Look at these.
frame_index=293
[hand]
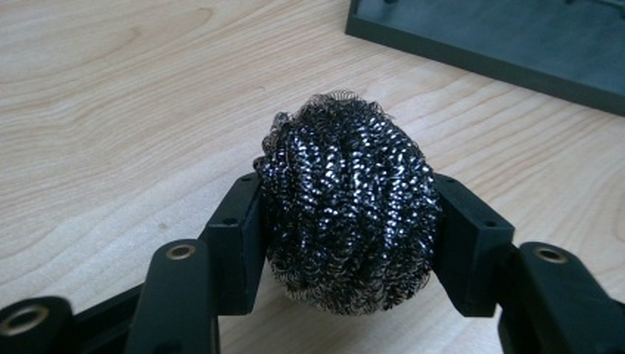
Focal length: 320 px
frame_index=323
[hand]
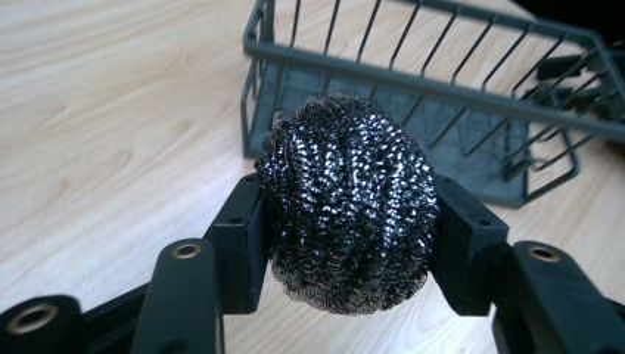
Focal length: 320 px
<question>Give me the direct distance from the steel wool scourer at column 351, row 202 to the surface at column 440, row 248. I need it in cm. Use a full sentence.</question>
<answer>The distance from the steel wool scourer at column 351, row 202 to the surface at column 440, row 248 is 2.9 cm.</answer>
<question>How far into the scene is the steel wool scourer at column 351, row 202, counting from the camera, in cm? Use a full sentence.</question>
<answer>Along the camera's viewing axis, the steel wool scourer at column 351, row 202 is 7.4 cm out.</answer>
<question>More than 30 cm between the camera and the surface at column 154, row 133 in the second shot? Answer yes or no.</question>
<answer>No.</answer>
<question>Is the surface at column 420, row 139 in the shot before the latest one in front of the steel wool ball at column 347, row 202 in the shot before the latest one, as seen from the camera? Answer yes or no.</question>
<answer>No.</answer>
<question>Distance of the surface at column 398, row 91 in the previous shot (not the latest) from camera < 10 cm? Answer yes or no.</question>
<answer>No.</answer>
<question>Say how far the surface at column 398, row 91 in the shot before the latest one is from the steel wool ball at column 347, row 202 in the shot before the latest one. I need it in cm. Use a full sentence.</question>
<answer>The actual distance between the surface at column 398, row 91 in the shot before the latest one and the steel wool ball at column 347, row 202 in the shot before the latest one is close to 12.4 cm.</answer>
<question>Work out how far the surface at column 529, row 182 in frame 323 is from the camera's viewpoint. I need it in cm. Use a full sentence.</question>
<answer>The depth of the surface at column 529, row 182 in frame 323 is 27.8 cm.</answer>
